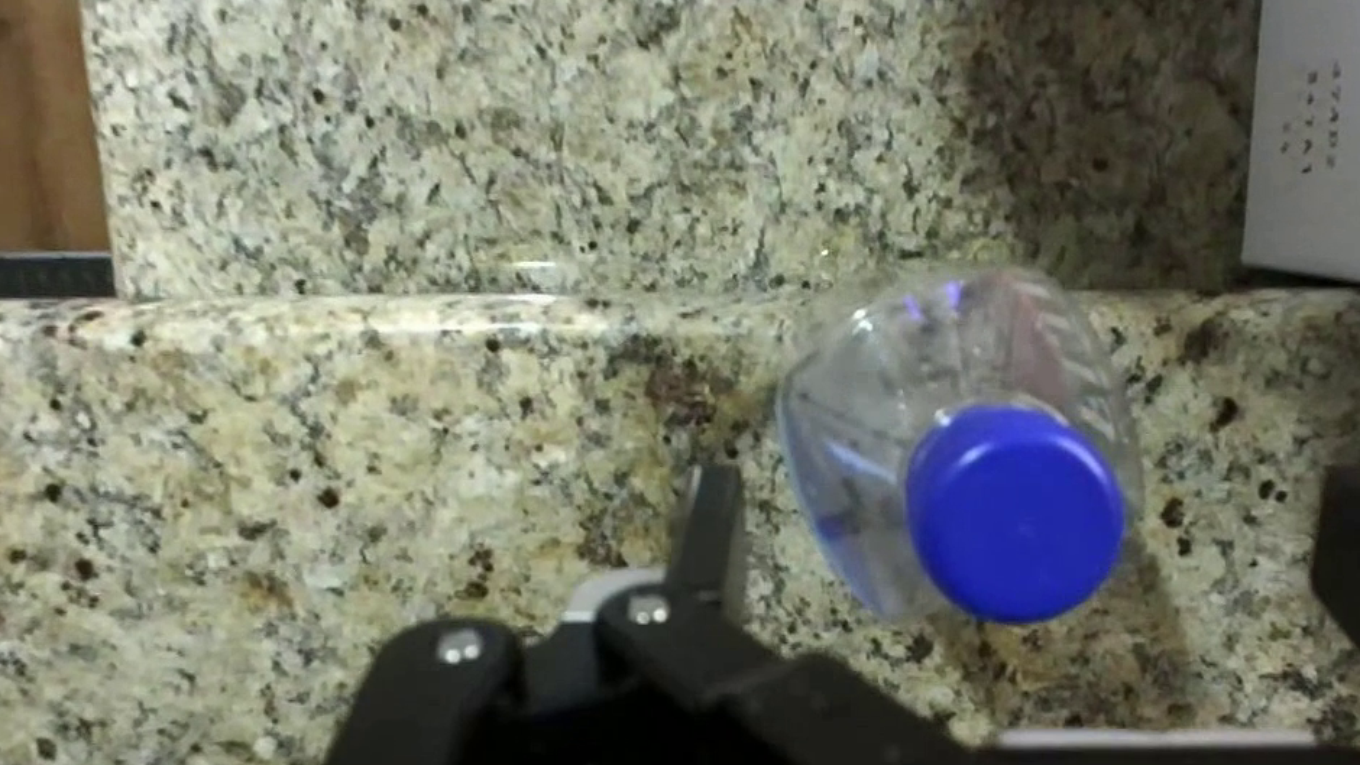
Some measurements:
How wide must the gripper open to fit around the blue cap? Answer in a sentence. Edge to edge, the blue cap spans 3.0 centimetres.
